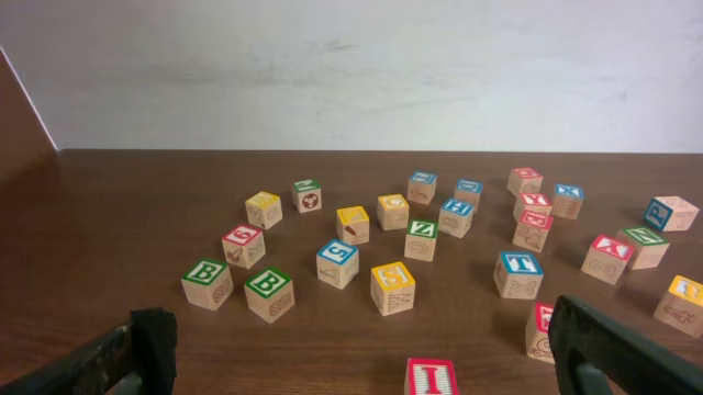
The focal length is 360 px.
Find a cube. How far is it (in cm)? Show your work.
Position in the image: (205, 281)
Opposite edges: (190, 302), (227, 265)
Size in pixels = √((227 − 190)² + (302 − 265)²) = 52 px
Real size ≈ 4.7 cm
Depth = focal length × real size ÷ size in pixels = 360 × 4.7 ÷ 52 = 32.5 cm
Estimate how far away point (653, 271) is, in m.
0.354
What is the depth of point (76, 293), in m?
0.334
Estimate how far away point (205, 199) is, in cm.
48.4
